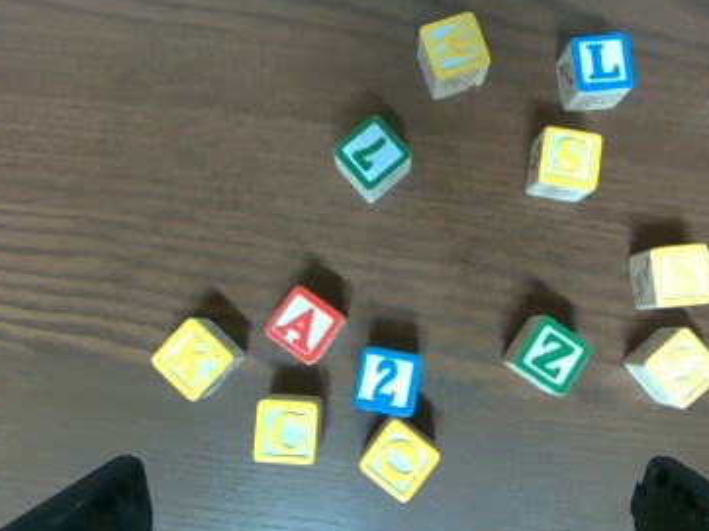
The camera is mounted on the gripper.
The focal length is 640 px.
<question>Say the depth of the green-edged cube located at (x=549, y=353). Use a full sentence.</question>
<answer>The estimated depth of the green-edged cube located at (x=549, y=353) from the camera is 31.4cm.</answer>
<question>What forward distance along the gripper's axis separates the fingertips from the yellow-faced cube located at (x=402, y=455)? Use a full sentence.</question>
<answer>The remaining forward travel before the fingers are even with the yellow-faced cube located at (x=402, y=455) is 16.7cm.</answer>
<question>Does the green-edged cube located at (x=549, y=353) lie left or right of the jaws? Use a full sentence.</question>
<answer>Relative to the gripper, the green-edged cube located at (x=549, y=353) is on the right.</answer>
